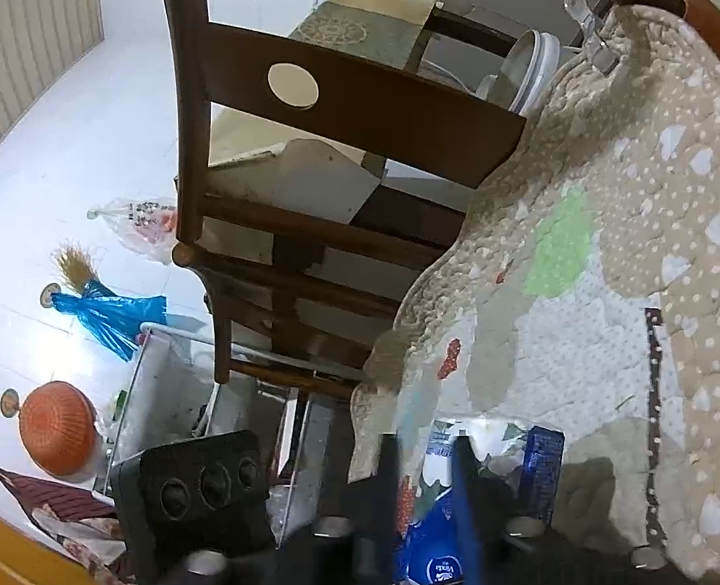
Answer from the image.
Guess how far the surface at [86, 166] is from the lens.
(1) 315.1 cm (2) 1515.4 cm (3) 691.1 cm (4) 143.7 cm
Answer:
4
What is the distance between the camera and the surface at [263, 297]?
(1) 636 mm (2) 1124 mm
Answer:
1
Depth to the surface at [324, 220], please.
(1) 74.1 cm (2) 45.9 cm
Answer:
2
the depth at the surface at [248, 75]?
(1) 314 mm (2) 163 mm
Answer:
1
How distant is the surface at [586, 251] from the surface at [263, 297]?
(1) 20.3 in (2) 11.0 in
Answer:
1
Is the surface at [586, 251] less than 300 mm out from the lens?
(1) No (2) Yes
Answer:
2
